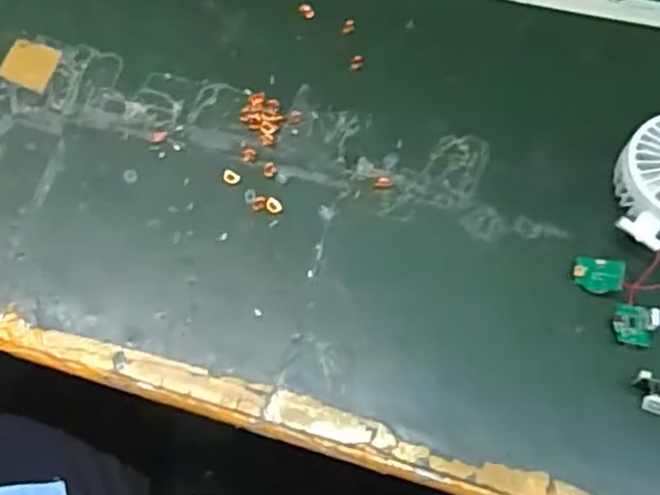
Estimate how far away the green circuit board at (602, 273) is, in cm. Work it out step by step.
Edge pixels: (571, 275), (625, 275)
True size ≈ 3.8 cm
Size in the image = 625 - 571 = 54 px
Focal length ≈ 710 px
Distance = focal length · true size / size in the image = 710 · 3.8 / 54 = 50.0 cm
